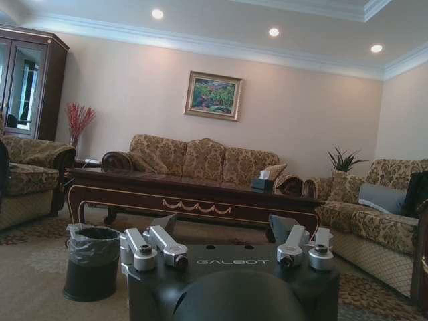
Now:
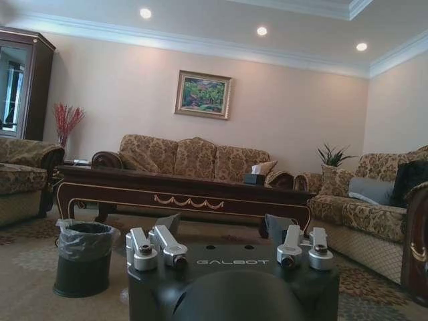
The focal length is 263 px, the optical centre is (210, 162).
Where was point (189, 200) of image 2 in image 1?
[197, 205]
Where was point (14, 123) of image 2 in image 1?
[28, 121]
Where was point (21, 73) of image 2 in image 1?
[35, 73]
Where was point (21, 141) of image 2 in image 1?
[34, 141]
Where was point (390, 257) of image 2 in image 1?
[399, 269]
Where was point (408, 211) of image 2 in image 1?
[420, 223]
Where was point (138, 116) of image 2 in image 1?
[148, 116]
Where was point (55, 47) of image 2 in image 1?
[68, 48]
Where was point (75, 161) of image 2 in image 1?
[86, 161]
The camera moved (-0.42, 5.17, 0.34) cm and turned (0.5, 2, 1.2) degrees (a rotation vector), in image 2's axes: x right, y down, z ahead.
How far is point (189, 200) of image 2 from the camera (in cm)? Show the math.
In image 1: (197, 205)
Lens distortion: small
Without the rotation = (197, 205) rotated by (-0.5, -2, -1.2) degrees = (189, 208)
Parallax in y = 208 - 200 = 8 px, too small to triangulate
Depth by eye ≈ 170.4 cm
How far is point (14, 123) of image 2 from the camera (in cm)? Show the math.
In image 1: (28, 121)
Lens distortion: small
Without the rotation = (28, 121) rotated by (-0.5, -2, -1.2) degrees = (14, 126)
Parallax in y = 126 - 123 = 3 px, too small to triangulate
Depth by eye ≈ 329.1 cm
